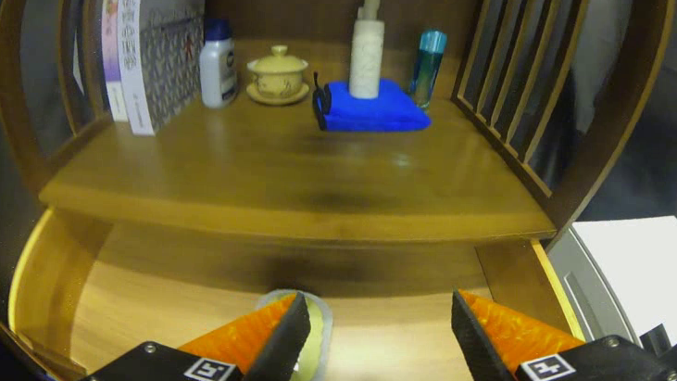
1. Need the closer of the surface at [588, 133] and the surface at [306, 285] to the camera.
The surface at [588, 133], by the look of it.
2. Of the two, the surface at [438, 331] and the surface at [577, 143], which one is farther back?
My answer is the surface at [577, 143].
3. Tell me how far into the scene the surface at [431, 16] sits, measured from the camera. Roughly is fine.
About 15 in.
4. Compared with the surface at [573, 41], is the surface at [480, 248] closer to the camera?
No
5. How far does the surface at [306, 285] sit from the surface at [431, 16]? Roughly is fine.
My estimate is 18 in.
